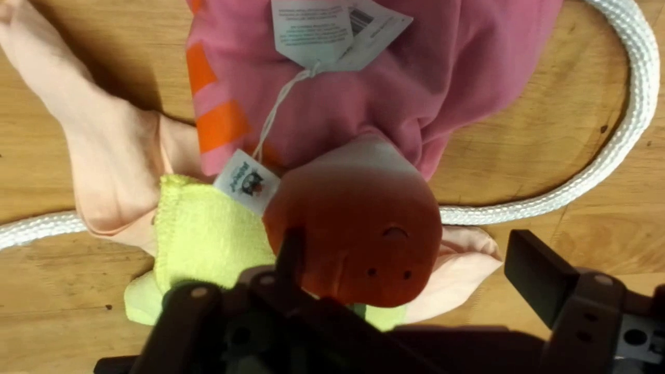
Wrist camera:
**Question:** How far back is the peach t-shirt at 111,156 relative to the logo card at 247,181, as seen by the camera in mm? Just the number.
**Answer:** 39

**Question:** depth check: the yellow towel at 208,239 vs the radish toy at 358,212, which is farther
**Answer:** yellow towel

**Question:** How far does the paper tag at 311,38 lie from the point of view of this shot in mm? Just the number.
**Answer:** 161

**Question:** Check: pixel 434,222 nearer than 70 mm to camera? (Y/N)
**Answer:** N

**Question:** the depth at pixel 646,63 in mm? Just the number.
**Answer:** 221

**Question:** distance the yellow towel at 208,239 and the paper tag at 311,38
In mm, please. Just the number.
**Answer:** 111

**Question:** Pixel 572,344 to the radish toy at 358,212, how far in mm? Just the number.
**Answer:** 78

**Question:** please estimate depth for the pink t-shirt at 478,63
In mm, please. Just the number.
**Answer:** 187

